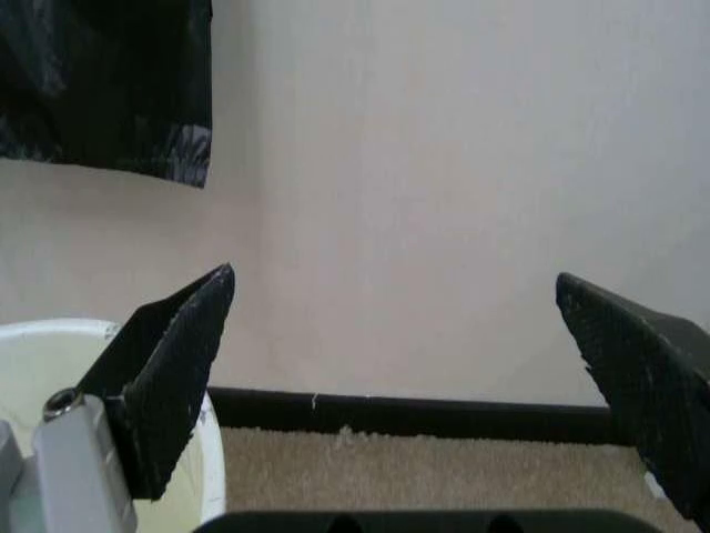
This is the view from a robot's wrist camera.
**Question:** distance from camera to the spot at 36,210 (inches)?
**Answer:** 16.6 inches from the camera.

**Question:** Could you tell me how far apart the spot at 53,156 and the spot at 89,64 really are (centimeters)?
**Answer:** Estimated: 8.4 centimeters.

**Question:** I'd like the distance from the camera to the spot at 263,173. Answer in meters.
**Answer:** 0.406 meters from the camera.

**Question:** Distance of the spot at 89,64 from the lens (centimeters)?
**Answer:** About 30.4 centimeters from the camera.

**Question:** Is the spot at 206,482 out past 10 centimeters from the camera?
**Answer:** Yes.

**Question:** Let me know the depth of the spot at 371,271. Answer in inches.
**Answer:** Its depth is about 17.7 inches.

